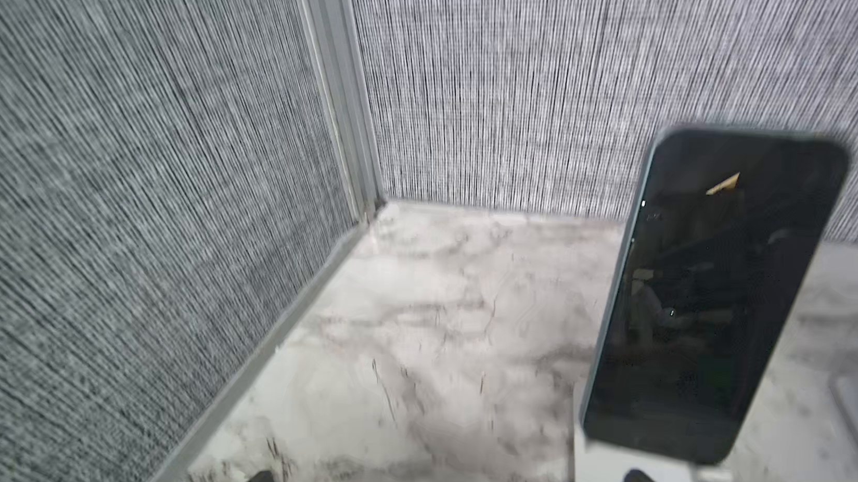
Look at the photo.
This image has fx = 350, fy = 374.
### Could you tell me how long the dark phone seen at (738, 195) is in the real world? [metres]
0.141 m

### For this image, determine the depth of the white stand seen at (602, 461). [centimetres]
20.7 cm

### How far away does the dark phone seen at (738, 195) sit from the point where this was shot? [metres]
0.140 m

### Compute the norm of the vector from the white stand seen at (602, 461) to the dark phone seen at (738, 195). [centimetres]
14.9 cm

